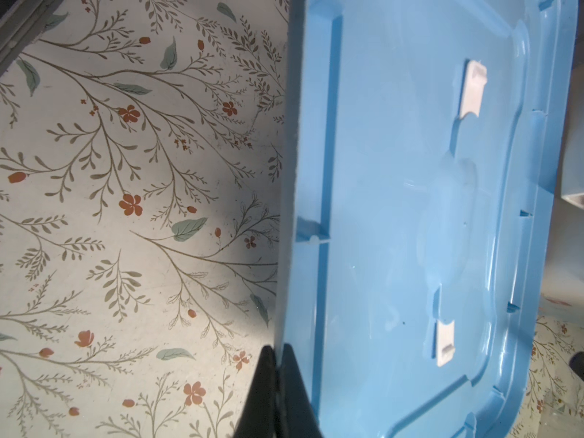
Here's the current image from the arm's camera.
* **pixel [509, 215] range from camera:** 0.18 meters
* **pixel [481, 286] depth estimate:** 0.17 meters
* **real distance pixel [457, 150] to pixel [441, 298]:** 0.08 meters
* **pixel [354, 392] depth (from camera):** 0.12 meters
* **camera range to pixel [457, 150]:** 0.14 meters
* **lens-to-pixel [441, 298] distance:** 0.15 meters
